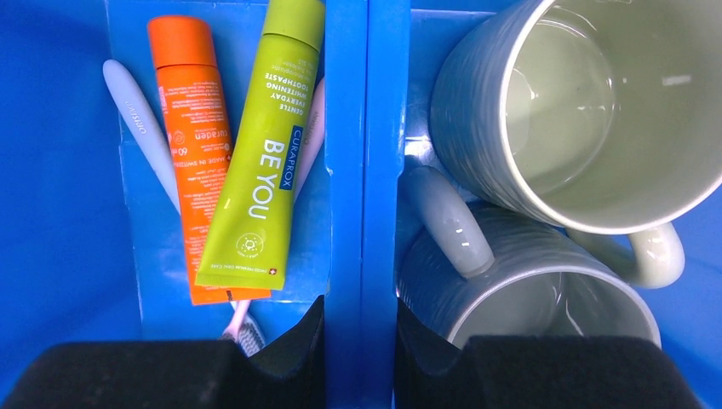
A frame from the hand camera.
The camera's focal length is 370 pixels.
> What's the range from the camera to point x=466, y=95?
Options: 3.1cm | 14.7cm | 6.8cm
14.7cm
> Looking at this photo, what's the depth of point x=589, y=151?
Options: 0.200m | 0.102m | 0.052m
0.200m
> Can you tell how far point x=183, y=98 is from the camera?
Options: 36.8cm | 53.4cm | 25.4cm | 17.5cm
17.5cm
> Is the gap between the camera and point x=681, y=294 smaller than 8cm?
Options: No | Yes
No
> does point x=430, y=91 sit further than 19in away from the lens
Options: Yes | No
No
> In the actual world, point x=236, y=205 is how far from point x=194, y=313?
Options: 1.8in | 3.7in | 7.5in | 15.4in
3.7in
